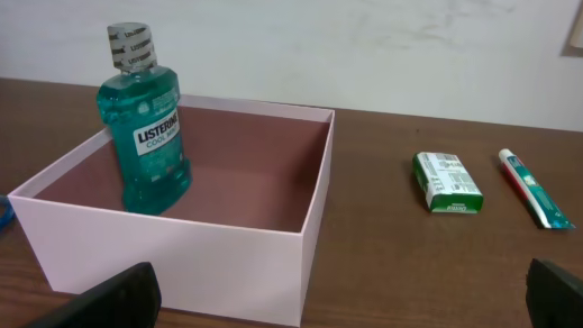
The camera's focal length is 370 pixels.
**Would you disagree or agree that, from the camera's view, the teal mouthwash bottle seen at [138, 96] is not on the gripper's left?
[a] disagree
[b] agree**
a

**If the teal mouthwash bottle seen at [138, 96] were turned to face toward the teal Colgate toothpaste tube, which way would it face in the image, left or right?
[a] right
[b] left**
a

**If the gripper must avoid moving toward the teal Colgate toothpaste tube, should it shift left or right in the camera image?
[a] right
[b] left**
b

